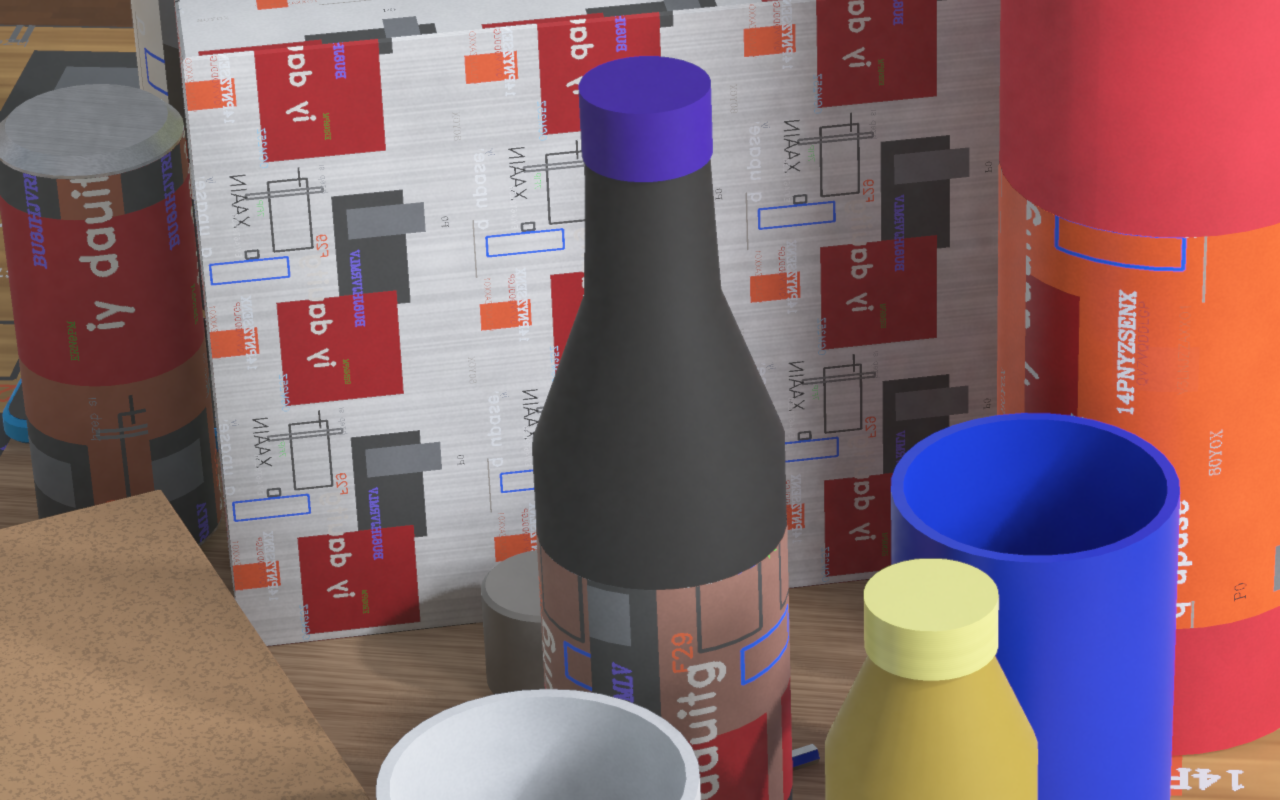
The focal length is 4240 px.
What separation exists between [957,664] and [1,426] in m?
0.450

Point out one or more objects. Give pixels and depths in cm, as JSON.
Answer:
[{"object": "bottle", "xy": [664, 452], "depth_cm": 97.4}]

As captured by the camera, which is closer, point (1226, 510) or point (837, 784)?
point (837, 784)

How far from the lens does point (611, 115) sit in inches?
37.21

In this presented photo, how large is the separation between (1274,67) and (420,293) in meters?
0.244

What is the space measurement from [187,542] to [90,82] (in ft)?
1.368

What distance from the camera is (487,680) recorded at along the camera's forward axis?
3.804 ft

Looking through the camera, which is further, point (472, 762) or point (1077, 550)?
point (1077, 550)

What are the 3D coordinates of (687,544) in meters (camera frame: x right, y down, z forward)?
(0.011, 0.033, 0.982)

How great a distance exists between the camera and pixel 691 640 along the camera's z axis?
0.995 metres

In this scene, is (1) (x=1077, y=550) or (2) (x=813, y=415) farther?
(2) (x=813, y=415)

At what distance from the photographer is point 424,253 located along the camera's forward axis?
112.9cm

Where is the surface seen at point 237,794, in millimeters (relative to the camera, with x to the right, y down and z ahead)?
(-97, 95, 1024)

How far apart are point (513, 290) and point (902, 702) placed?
236 millimetres

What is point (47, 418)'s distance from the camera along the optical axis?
3.925 ft

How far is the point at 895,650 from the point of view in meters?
0.938

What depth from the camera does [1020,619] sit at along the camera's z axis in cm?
100.3

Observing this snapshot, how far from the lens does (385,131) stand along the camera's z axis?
1.109 meters
